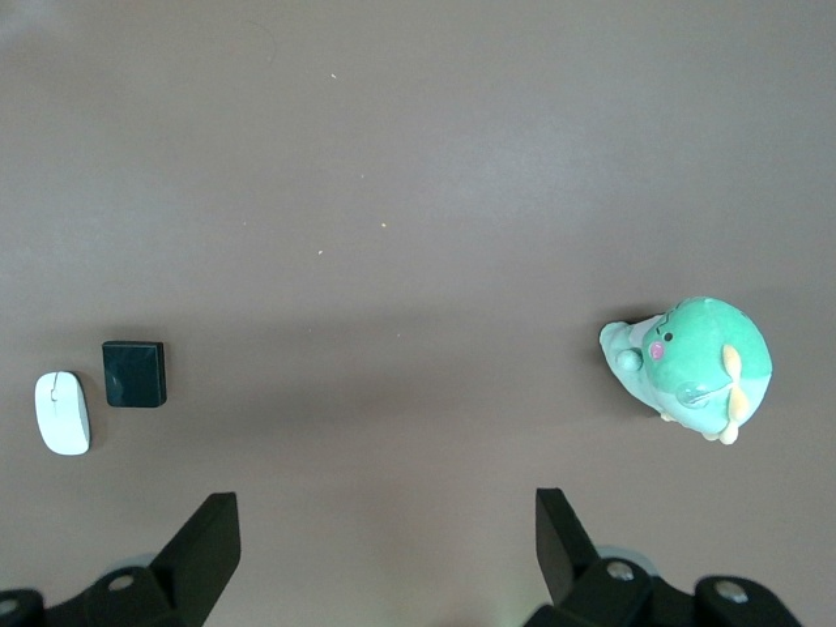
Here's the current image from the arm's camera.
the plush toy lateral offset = right by 24.8 cm
